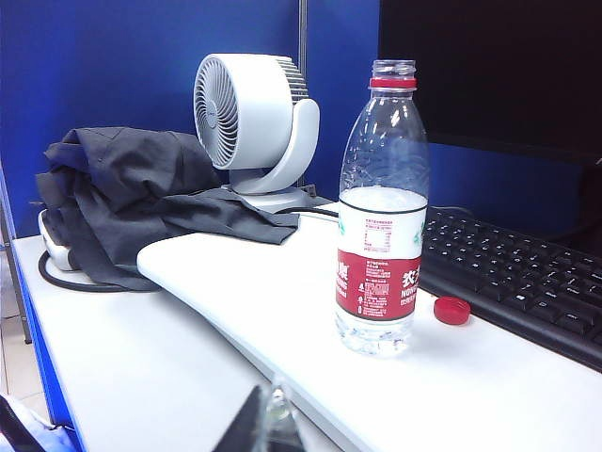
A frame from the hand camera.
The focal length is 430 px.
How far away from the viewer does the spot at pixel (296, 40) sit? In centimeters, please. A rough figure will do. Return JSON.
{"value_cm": 94}
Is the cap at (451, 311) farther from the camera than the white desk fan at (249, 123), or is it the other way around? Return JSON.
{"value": "white desk fan"}
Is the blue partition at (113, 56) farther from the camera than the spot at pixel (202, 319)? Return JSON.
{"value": true}
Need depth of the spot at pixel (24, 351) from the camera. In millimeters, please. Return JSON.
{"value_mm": 1584}
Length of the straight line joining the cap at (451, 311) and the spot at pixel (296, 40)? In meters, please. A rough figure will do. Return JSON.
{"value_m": 0.75}
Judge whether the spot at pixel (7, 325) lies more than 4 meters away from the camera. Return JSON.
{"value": false}
